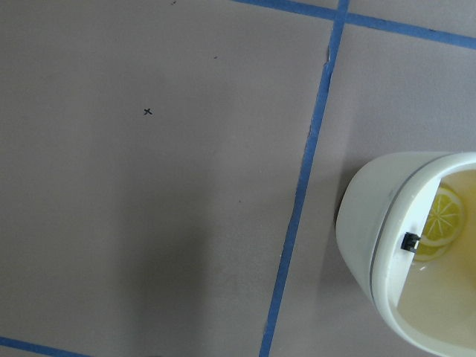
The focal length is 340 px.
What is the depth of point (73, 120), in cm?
34.8
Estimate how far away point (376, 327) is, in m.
0.363
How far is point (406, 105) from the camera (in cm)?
33.7
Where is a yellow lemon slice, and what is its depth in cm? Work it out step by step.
Pixel: (438, 222)
Endpoints: (436, 246), (455, 194)
Size in pixels = √((455 − 436)² + (246 − 194)²) = 55 px
True size ≈ 5.4 cm
Depth = focal length × true size / size in pixels = 340 × 5.4 / 55 = 33.4 cm
